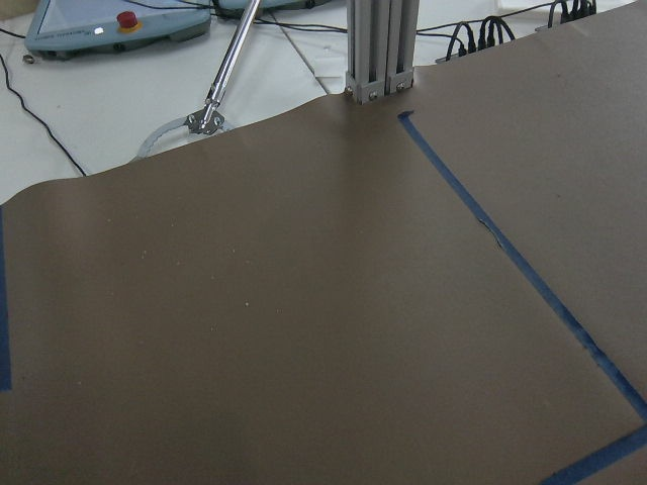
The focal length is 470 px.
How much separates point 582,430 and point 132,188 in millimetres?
417

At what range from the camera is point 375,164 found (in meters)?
0.45

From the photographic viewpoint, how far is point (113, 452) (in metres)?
0.31

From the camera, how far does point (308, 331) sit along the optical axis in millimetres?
355

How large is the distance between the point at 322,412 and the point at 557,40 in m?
0.50

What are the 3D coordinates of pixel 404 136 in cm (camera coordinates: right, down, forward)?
(8.1, -10.8, 47.0)

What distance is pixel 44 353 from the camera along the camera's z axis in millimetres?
355

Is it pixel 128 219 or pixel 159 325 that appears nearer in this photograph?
pixel 159 325

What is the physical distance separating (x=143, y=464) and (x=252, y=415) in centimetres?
7.6

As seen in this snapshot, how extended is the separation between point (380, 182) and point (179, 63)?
0.46 m

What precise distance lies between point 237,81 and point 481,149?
39.4 centimetres

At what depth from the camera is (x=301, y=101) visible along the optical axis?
2.152 ft

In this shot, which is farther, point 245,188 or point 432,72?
point 432,72

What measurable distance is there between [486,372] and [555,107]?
304mm

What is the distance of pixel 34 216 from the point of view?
0.43m

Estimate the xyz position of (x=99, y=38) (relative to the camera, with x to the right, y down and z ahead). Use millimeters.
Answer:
(-347, -320, 726)

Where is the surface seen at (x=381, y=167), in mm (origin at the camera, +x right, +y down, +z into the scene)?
(55, -74, 448)

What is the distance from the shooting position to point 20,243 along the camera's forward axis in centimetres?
41.6

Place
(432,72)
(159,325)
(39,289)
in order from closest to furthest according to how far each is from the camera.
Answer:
(159,325)
(39,289)
(432,72)

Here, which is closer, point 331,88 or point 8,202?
point 8,202

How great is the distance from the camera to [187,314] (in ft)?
1.21

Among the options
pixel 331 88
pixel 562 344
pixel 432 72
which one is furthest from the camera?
pixel 331 88

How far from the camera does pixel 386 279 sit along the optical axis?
14.84 inches
